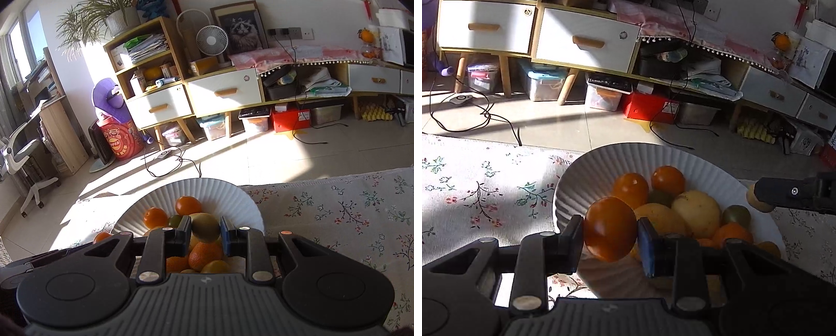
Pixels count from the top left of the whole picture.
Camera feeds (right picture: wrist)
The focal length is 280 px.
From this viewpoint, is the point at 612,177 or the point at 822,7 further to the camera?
the point at 822,7

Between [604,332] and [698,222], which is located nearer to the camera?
[604,332]

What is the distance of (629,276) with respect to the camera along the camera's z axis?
177 mm

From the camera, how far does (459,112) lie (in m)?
0.82

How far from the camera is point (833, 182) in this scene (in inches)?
4.41

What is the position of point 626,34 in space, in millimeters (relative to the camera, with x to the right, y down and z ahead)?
(-3, -477, 913)

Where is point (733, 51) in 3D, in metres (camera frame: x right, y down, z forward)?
(0.449, -0.485, 1.045)

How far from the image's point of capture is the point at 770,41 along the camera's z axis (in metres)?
1.27

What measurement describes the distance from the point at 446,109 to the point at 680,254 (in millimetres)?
1008

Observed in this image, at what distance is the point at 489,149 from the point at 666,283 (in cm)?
20.7

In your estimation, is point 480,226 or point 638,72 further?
point 638,72

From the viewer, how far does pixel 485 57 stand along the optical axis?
0.89m

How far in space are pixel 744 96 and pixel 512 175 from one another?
117.6 cm

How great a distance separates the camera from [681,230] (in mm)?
203

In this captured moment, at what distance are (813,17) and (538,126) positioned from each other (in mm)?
1628

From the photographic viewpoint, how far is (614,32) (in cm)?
90.1

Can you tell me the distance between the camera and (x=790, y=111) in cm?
127.7
